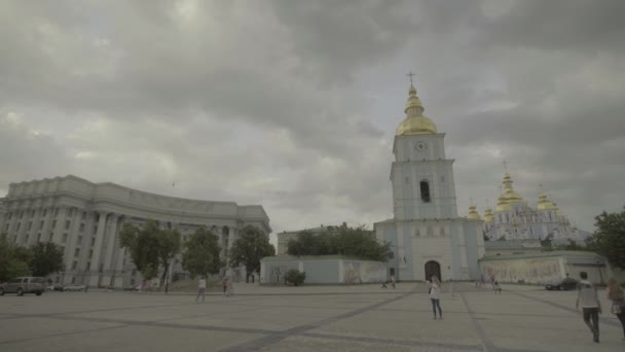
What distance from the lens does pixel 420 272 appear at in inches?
2003

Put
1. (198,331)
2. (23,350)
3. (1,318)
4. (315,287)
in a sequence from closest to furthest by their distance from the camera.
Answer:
(23,350) < (198,331) < (1,318) < (315,287)

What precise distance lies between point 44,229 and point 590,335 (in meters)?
86.6

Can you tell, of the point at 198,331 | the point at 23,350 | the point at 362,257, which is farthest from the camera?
the point at 362,257

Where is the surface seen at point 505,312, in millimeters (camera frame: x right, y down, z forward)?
(7950, 5618, 14141)

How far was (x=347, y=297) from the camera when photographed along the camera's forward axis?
23.4 metres

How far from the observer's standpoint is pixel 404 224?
52.5m

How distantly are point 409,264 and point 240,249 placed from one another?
3202 centimetres

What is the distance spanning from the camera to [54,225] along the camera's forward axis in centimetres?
6944

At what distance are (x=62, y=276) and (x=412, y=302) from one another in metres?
72.0

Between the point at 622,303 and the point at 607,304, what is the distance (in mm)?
12483

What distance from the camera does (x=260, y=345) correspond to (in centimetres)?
762

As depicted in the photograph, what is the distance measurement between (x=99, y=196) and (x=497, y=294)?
262ft

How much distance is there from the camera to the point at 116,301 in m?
22.4

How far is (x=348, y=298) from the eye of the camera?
73.4ft

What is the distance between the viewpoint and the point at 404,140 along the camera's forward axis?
56.1m

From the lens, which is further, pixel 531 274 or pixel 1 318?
pixel 531 274

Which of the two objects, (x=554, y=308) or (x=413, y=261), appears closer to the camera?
(x=554, y=308)

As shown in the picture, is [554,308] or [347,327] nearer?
[347,327]

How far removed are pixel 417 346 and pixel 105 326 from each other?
8984 mm

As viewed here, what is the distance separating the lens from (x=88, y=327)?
10.1 m

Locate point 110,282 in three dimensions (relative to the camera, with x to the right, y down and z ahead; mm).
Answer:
(-41722, 21976, 70812)

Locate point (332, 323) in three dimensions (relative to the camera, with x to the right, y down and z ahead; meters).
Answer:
(0.64, 4.72, 10.96)
